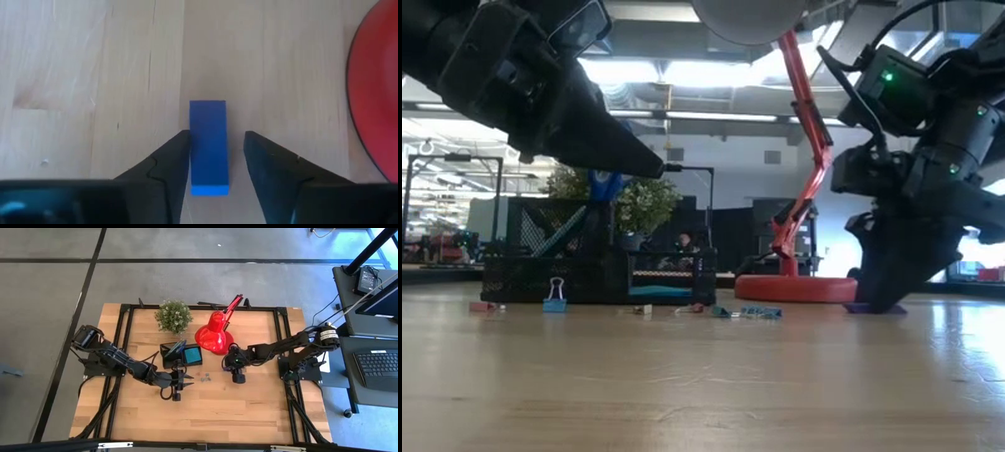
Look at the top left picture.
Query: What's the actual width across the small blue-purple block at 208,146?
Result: Around 17 millimeters, I'd say.
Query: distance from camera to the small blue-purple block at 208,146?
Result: I'd estimate 98 millimeters.
